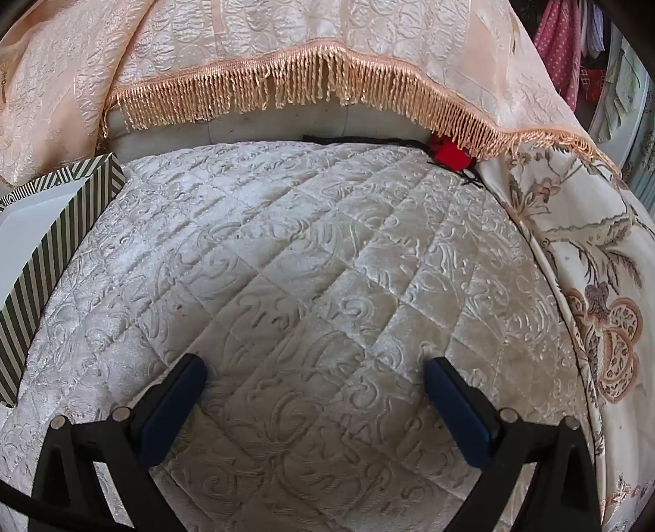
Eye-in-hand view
1. Which sits in front relative to the camera, the surface at (x=220, y=491) or the surface at (x=348, y=236)?
the surface at (x=220, y=491)
2. closest to cam between the surface at (x=230, y=355) and the surface at (x=391, y=263)?
the surface at (x=230, y=355)
3. How far is it from the surface at (x=391, y=263) over to the surface at (x=348, y=236)?
roughly 31 mm
4. Could you estimate how far the surface at (x=488, y=222) is from the camera?
roughly 203 mm
5. Where along the depth axis is the surface at (x=473, y=204), counting from the camera?
roughly 218 mm
6. Estimate how far from the lens the surface at (x=113, y=249) is.
roughly 146 mm
